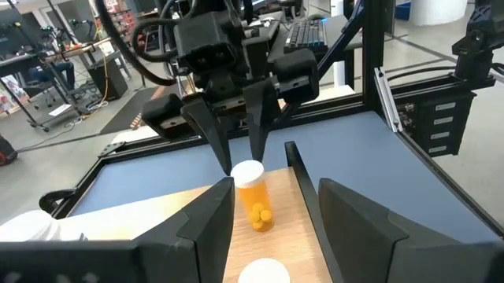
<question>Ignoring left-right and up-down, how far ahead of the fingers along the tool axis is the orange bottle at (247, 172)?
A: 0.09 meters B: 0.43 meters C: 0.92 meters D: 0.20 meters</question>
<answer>A</answer>
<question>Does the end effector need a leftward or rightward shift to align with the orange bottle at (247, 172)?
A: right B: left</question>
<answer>B</answer>
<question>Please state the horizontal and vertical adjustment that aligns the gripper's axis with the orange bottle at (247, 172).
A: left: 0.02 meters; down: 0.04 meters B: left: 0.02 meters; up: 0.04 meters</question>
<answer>A</answer>
